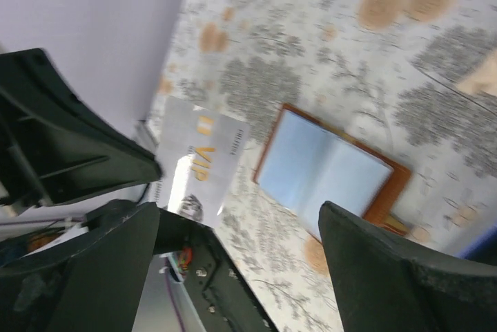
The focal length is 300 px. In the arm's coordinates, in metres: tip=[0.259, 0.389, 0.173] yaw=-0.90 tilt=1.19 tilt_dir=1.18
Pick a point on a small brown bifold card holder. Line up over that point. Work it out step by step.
Small brown bifold card holder: at (326, 169)
Where the gripper would land: (386, 198)
Error right in the picture ≈ -0.053 m
Error up in the picture ≈ 0.027 m
Picture right, in the arm's axes = (cos(yaw), sin(yaw)) = (cos(-0.90), sin(-0.90)) = (0.622, -0.783)
Picture up, in the arm's axes = (-sin(yaw), cos(yaw)) = (0.783, 0.622)
Move = error right × picture right + error up × picture up = -0.053 × (0.622, -0.783) + 0.027 × (0.783, 0.622) = (-0.012, 0.058) m
Goal = tip + move = (0.259, 0.389) + (-0.012, 0.058) = (0.247, 0.447) m
Distance to move = √((-0.012)² + 0.058²) = 0.059 m
Lined up before the move (within 0.02 m)? 0.059 ≥ 0.02, so no
